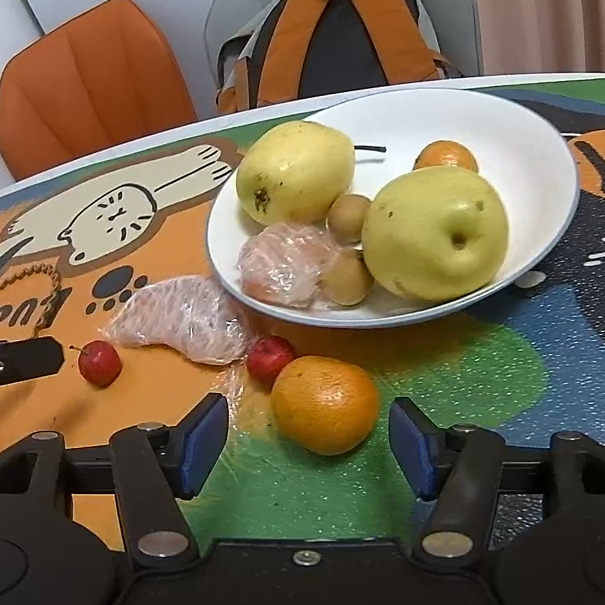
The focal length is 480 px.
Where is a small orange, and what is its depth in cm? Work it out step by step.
Position in the image: (323, 400)
Endpoints: (272, 391), (376, 420)
Span in pixels = √((376 − 272)² + (420 − 391)²) = 108 px
Actual span ≈ 4.2 cm
Distance from the camera = focal length × actual span / span in pixels = 480 × 4.2 / 108 = 18.7 cm
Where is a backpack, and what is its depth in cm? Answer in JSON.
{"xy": [362, 32], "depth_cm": 61.0}
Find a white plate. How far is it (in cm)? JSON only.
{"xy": [521, 154], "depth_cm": 25.6}
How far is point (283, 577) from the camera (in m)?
0.052
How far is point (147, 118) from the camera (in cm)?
102.0
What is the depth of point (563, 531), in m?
0.054
